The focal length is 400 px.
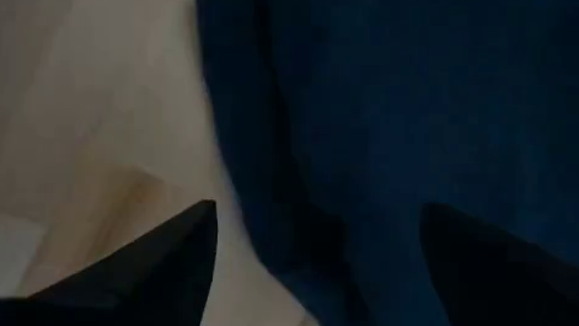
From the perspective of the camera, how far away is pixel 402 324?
0.524 feet

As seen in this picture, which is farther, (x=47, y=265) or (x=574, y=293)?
(x=47, y=265)

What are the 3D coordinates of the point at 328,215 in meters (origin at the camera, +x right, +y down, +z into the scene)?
(0.014, 0.019, 0.146)

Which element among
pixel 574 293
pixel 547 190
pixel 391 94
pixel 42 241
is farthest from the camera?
pixel 547 190

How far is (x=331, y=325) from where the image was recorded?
0.15 metres

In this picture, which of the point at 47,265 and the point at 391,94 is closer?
the point at 47,265

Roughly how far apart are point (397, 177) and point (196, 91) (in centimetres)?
8.1

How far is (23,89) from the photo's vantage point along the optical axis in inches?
4.35

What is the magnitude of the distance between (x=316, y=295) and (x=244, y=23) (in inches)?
3.98

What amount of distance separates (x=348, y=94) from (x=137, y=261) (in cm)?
9.6

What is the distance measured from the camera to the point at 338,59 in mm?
140

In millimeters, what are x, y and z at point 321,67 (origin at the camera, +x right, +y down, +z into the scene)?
(11, -34, 138)

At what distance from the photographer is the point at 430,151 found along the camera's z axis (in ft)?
0.52

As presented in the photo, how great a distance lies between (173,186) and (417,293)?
4.12 inches

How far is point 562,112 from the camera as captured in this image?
0.621 ft

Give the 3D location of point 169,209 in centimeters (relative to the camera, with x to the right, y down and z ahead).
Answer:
(-3.9, 1.5, 12.9)

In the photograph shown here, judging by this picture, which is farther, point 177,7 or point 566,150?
point 566,150

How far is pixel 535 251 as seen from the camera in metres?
0.07

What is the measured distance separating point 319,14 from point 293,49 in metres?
0.02

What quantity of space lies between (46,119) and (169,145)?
0.04m

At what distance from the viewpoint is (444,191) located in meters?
0.16

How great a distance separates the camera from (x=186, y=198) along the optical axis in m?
0.13

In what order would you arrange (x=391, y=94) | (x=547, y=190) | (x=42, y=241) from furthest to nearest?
1. (x=547, y=190)
2. (x=391, y=94)
3. (x=42, y=241)
